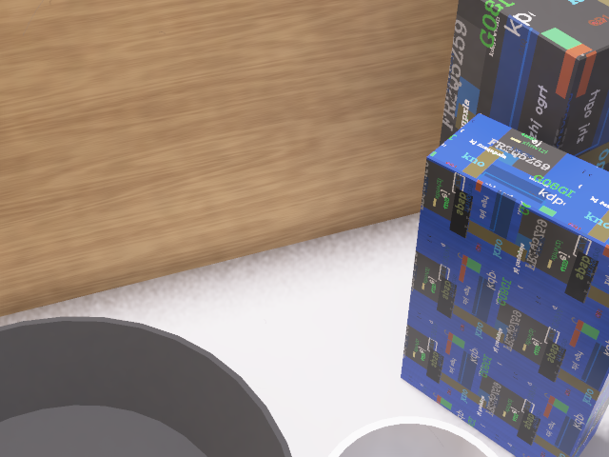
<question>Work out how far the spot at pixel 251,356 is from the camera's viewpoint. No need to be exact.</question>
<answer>approx. 43 centimetres</answer>
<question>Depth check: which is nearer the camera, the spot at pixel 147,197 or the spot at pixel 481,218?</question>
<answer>the spot at pixel 481,218</answer>
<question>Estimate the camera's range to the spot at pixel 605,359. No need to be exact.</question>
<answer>approx. 31 centimetres</answer>
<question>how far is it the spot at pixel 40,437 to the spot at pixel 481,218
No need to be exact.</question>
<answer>approx. 25 centimetres</answer>
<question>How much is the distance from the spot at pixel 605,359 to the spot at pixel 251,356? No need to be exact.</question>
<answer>approx. 20 centimetres</answer>
